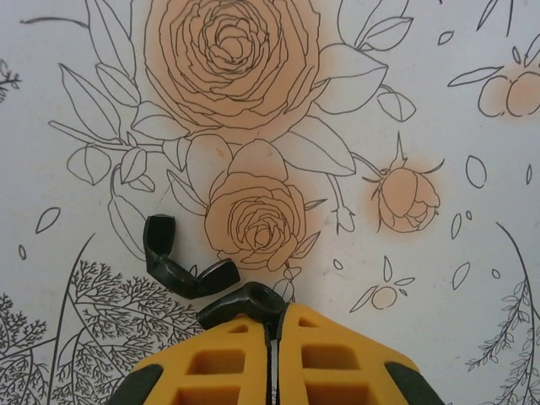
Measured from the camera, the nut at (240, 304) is 84 millimeters away.
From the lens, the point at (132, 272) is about 86 millimeters away.
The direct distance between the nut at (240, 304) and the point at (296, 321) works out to 15 millimeters.
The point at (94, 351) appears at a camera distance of 93 millimeters.
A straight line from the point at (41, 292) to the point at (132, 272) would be 24 millimeters long.
